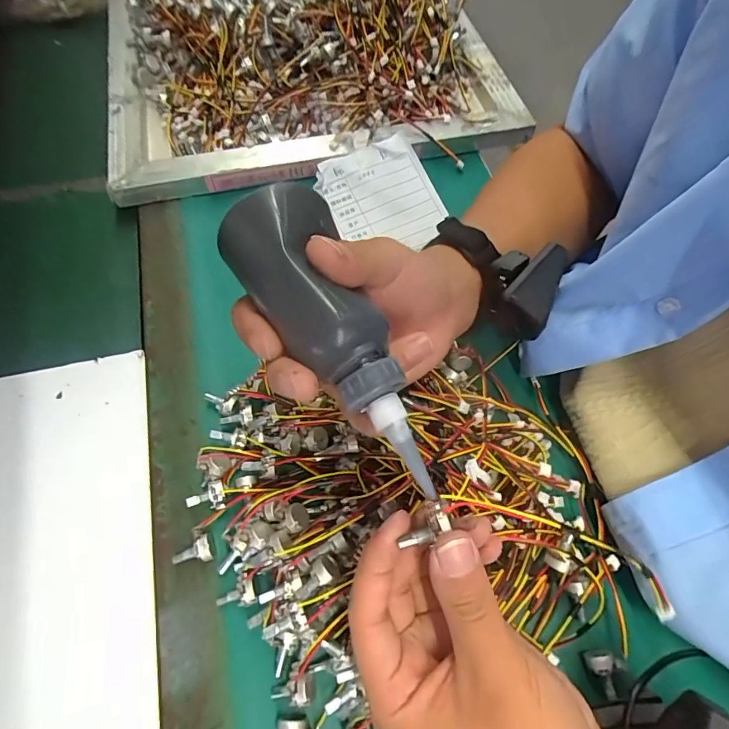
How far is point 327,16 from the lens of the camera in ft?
1.520

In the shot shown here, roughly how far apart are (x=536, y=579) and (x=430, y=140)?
39.2 cm

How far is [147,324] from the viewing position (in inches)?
14.31

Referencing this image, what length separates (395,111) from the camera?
448 mm

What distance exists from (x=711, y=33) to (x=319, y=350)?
236 millimetres

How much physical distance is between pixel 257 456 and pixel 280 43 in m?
0.432

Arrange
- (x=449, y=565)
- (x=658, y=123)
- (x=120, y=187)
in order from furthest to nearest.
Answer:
(x=120, y=187) > (x=658, y=123) > (x=449, y=565)

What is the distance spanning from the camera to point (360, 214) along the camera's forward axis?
16.24 inches

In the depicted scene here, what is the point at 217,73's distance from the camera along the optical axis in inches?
18.48

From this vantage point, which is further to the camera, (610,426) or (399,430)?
(610,426)

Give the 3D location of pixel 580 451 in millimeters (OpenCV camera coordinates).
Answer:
(146, 59, 302)

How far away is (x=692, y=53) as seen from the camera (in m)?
0.221

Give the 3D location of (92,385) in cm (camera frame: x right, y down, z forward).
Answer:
(-21.4, 1.6, 35.1)

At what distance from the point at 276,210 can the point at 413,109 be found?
359mm

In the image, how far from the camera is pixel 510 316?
269 millimetres

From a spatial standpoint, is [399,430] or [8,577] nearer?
[399,430]

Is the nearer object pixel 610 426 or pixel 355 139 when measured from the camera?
pixel 610 426

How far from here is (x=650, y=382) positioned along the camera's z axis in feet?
0.965

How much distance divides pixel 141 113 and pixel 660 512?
1.848ft

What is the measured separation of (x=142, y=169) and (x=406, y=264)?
1.051ft

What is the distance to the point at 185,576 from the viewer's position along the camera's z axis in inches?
11.15

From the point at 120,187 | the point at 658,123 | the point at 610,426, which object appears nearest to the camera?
the point at 658,123

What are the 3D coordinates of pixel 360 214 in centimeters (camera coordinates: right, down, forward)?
(-0.3, -13.8, 41.3)
